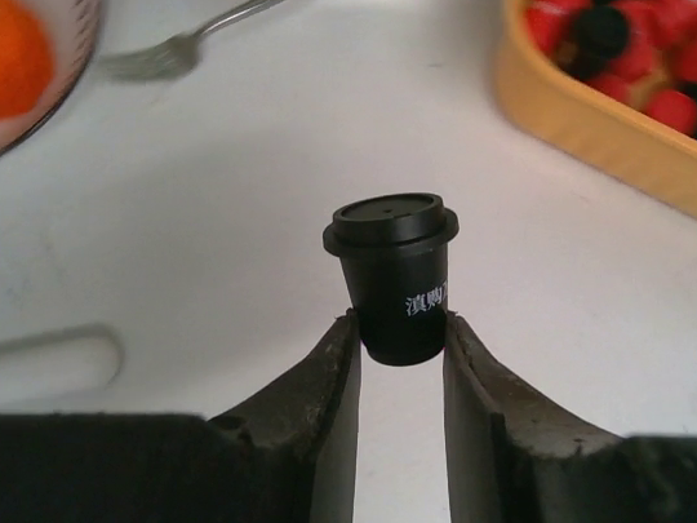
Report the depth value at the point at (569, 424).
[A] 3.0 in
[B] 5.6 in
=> A
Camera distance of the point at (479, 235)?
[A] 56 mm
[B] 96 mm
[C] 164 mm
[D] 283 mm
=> D
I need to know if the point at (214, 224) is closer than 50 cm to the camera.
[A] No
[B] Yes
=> B
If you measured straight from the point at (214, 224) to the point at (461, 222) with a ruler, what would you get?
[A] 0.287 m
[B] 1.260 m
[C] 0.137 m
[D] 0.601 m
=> C
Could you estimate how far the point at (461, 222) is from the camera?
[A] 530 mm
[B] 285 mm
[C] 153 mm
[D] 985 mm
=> B
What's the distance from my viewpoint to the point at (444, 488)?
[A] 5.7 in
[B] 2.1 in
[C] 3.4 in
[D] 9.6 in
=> D
